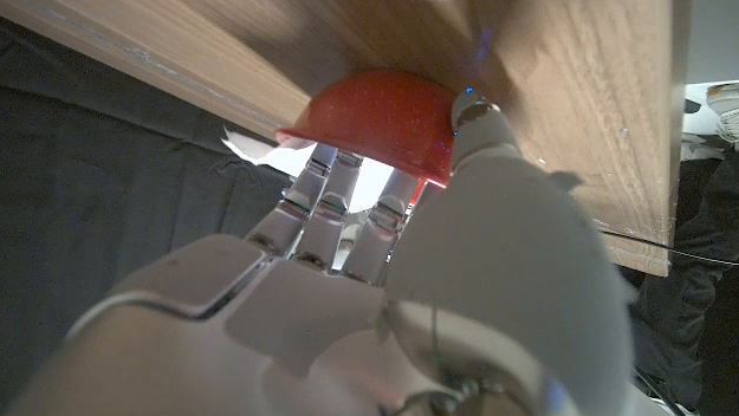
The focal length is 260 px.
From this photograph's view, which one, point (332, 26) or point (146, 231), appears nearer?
point (332, 26)

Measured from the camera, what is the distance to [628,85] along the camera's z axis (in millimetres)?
101

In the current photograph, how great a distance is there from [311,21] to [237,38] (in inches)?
3.42

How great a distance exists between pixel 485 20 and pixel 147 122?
693mm

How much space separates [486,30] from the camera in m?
0.10

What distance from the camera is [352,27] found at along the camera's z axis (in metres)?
0.13

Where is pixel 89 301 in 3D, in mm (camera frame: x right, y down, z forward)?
(-595, 186, 559)

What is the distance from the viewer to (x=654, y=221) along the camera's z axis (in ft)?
0.76

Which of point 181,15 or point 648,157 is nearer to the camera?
point 648,157

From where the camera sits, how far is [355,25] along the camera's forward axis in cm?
12.9

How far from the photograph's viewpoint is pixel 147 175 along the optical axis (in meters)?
0.57

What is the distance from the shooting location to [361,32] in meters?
0.13

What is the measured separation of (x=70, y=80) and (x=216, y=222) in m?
0.34

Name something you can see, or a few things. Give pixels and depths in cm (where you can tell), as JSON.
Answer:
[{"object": "table", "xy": [557, 92], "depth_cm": 11.9}, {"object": "bowl", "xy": [377, 121]}, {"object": "cloth", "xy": [245, 143]}]

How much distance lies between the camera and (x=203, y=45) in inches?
8.98

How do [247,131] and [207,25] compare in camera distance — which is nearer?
[207,25]

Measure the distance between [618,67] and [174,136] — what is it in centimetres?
72.2

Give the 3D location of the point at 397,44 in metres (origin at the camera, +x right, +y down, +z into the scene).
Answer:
(0.014, -0.073, 0.129)
